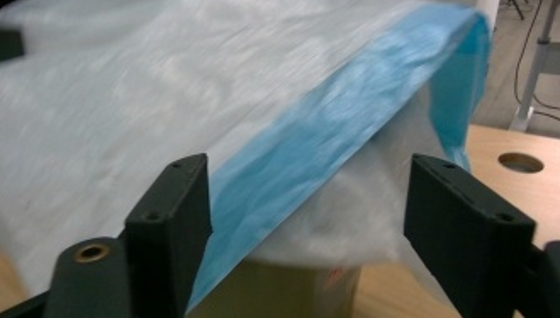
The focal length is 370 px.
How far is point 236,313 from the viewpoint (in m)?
0.191

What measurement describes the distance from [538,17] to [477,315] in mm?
4086

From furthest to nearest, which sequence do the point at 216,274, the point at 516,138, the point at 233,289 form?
the point at 516,138 > the point at 233,289 > the point at 216,274

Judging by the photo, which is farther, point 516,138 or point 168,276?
point 516,138

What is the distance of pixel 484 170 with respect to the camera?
0.457 metres

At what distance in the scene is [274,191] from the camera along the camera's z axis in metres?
0.140

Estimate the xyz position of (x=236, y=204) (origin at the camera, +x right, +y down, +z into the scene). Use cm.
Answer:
(-1.6, 1.7, 13.9)

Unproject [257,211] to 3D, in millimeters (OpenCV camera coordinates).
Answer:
(-9, 20, 139)

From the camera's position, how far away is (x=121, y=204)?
0.508 ft

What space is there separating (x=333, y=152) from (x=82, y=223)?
0.110 metres

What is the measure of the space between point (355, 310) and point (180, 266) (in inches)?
10.47

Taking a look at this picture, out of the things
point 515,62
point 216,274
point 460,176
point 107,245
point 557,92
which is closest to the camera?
point 107,245

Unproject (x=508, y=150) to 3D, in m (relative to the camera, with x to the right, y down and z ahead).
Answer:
(0.303, -0.011, 0.490)

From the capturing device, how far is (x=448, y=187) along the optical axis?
0.084m

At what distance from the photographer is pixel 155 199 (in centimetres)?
7.7

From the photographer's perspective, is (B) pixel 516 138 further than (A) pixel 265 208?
Yes

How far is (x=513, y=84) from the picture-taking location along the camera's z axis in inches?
85.49

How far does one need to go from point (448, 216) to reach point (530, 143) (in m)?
0.518

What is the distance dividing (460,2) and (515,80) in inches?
35.59

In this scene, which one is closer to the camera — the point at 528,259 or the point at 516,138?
the point at 528,259

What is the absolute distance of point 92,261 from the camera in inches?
2.52

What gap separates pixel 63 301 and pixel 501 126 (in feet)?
6.713

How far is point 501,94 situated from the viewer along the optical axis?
2070 mm
